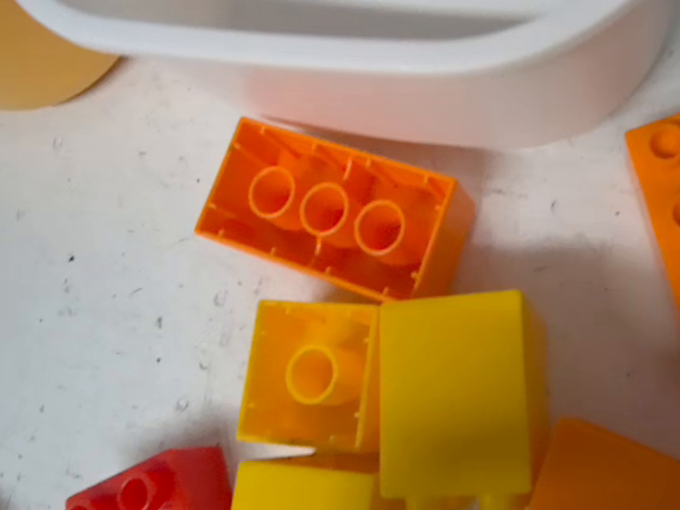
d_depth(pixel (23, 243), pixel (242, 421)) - 0.077m.
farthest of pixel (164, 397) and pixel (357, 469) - Pixel (164, 397).
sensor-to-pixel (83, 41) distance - 0.146m.
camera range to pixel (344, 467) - 0.139m.
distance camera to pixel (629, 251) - 0.146m.
